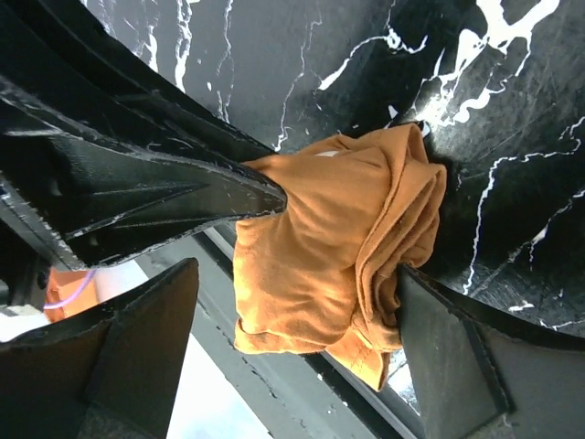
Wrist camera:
Input: please estimate depth for the spot at (190, 27)
Answer in a sentence.
Output: I'd say 205 millimetres.
Input: Can you tell how far the spot at (25, 170) is from the camera? Answer in a sentence.
Output: It's 89 millimetres away.
Input: In the actual world, the spot at (428, 291) is how far from the spot at (271, 48)? Tell me briefly.
Output: 131 millimetres or so.
Input: From this vantage point, how far off is the spot at (271, 48)? Tell me briefly.
Output: Close to 170 millimetres.
